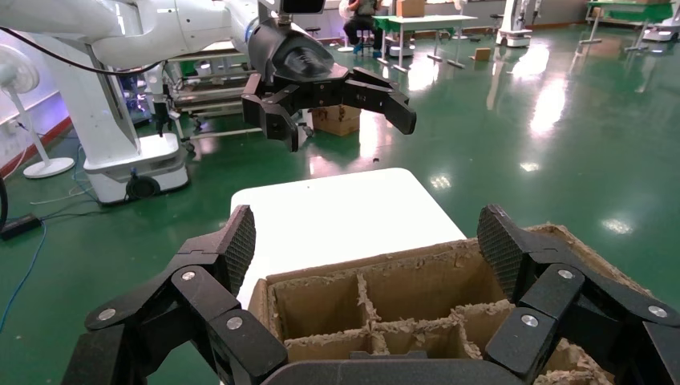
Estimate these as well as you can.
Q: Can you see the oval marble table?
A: nope
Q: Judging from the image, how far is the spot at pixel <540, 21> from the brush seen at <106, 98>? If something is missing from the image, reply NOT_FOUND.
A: NOT_FOUND
